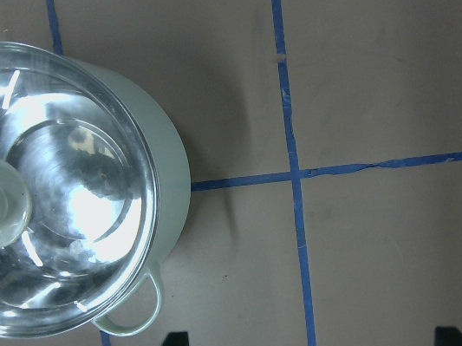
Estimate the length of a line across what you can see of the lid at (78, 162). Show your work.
Physical size: about 21.7 cm
Edges: (78, 66), (78, 324)
Size in the image = 324 - 66 = 258 px
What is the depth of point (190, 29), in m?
0.434
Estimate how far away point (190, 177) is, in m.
0.449
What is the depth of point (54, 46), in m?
0.435
